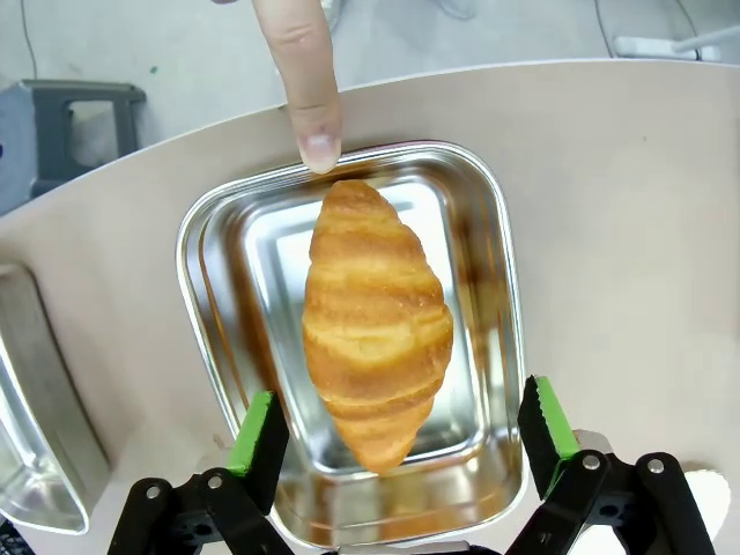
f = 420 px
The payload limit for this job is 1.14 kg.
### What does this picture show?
It shows a robot gripper over a metal tray holding a baked pastry, while someone points at it.

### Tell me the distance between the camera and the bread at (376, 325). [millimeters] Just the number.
142

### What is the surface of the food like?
It has raised ridges running across it.

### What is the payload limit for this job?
1.14 kg

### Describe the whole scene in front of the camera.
A croissant lies in a shiny metal tray on a pale beige table, with a person's finger pointing in from the top. Two black gripper jaws with green pads reach in from the bottom, and part of another metal tray shows at the left. Beyond the table's curved edge there is a light floor with a grey stool-like object on it.

